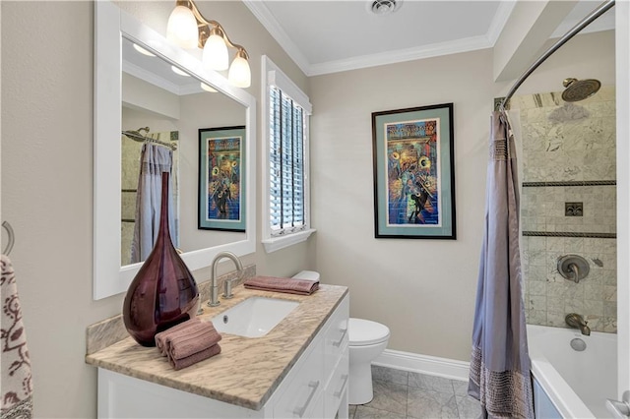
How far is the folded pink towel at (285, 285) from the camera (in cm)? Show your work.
Opposite edges: (246, 281), (318, 288)
Actual span ≈ 36.9 cm
Span in pixels = sqrt((318 - 246)^2 + (288 - 281)^2) = 72 px
Focal length ≈ 290 px
Depth = focal length * actual span / span in pixels = 290 * 36.9 / 72 = 148.6 cm
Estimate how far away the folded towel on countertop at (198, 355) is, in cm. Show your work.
Opposite edges: (170, 364), (221, 350)
Actual span ≈ 14.6 cm
Span in pixels = sqrt((221 - 170)^2 + (364 - 350)^2) = 53 px
Depth = focal length * actual span / span in pixels = 290 * 14.6 / 53 = 79.9 cm
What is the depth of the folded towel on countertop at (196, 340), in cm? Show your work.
Opposite edges: (168, 355), (218, 332)
Actual span ≈ 15.7 cm
Span in pixels = sqrt((218 - 168)^2 + (355 - 332)^2) = 55 px
Depth = focal length * actual span / span in pixels = 290 * 15.7 / 55 = 82.8 cm
